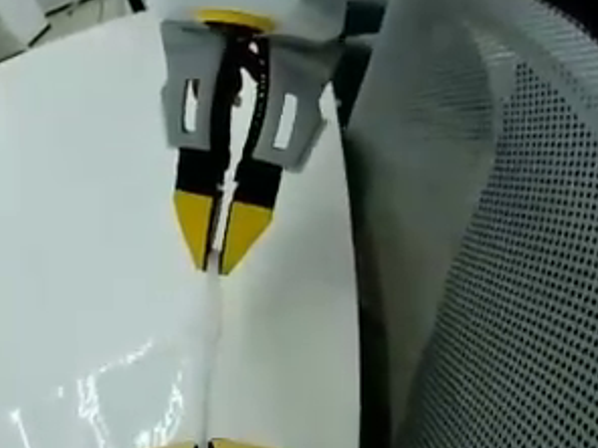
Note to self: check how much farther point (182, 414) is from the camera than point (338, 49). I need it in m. 0.035
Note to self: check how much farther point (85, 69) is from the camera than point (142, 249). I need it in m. 0.282
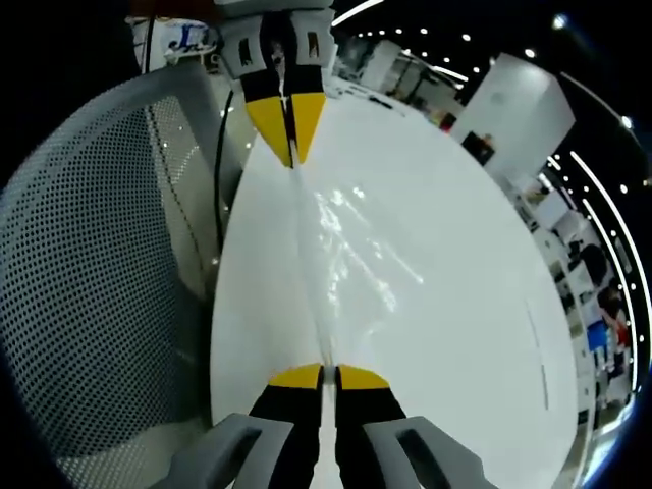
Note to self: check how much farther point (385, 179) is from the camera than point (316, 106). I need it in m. 0.248
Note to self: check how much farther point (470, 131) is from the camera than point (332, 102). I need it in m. 1.202
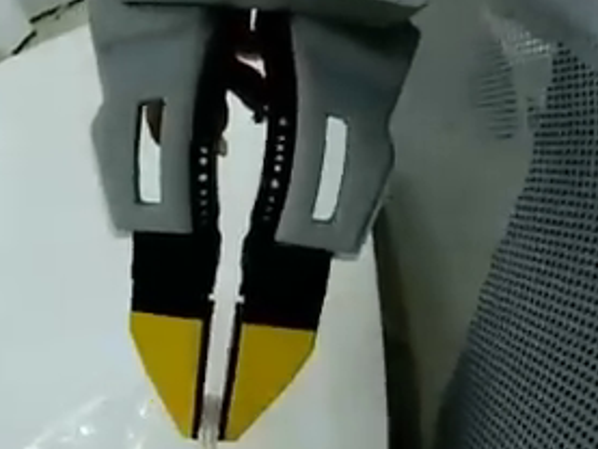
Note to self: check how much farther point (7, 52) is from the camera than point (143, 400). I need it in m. 3.426
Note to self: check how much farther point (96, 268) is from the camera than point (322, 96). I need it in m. 0.186
